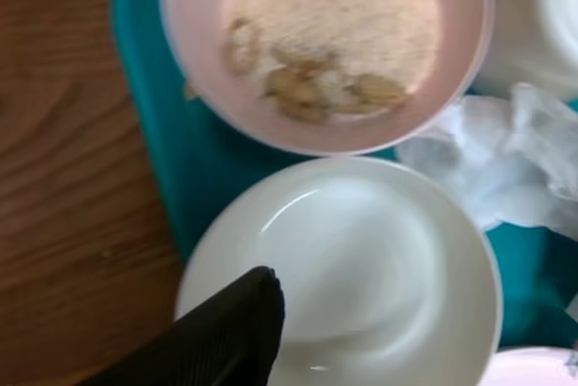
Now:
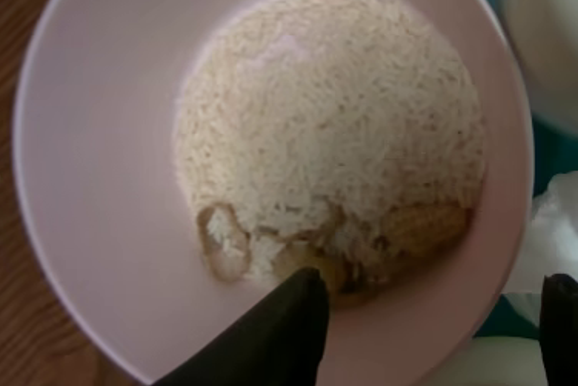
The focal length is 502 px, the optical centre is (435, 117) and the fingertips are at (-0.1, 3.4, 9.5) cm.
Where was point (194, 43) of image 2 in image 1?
out of view
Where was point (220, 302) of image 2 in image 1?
[225, 84]
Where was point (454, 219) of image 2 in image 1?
[399, 95]
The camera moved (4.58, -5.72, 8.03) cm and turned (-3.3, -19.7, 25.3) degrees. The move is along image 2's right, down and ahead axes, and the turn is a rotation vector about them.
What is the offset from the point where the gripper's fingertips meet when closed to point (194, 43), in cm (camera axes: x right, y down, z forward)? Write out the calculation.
Match in image 1: out of view, so can't triangulate
Estimated depth ≈ 14.1 cm
Right of the camera = (x − centre x) × depth / focal length = (194 − 435) × 14.1 / 502 = -6.8 cm
Down from the camera = (y − centre y) × depth / focal length = (43 − 117) × 14.1 / 502 = -2.1 cm
From the fingertips = (right, down, depth) − fingertips = (-6.8, -2.1, 14.1) − (-0.1, 3.4, 9.5) = (-6.7, -5.5, 4.6) cm
Would closing now pinch that exact spot? no
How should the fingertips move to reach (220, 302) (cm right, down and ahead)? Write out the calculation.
Match in image 1: (225, 84)
Lens distortion: small
Corrected for the turn = (225, 84) rotated by (3.3, 19.7, -25.3) degrees = (403, 109)
Parallax in y = 109 − 302 = -193 px
Pixels from centre = 109 − 117 = -8 px
Depth = (focal length × move down − pixels from centre × move ahead) / parallax = (502 × (-5.72) − (-8) × 8.03) / (-193) = (-2871.44 − (-64.24)) / (-193) = -2807.2 / (-193) = 14.5 cm
Right of the camera = (x − centre x) × depth / focal length = (220 − 435) × 14.5 / 502 = -6.2 cm
Down from the camera = (y − centre y) × depth / focal length = (302 − 117) × 14.5 / 502 = 5.3 cm
From the fingertips = (right, down, depth) − fingertips = (-6.2, 5.3, 14.5) − (-0.1, 3.4, 9.5) = (-6.1, 1.9, 5.0) cm
Would closing now pinch that exact spot? no
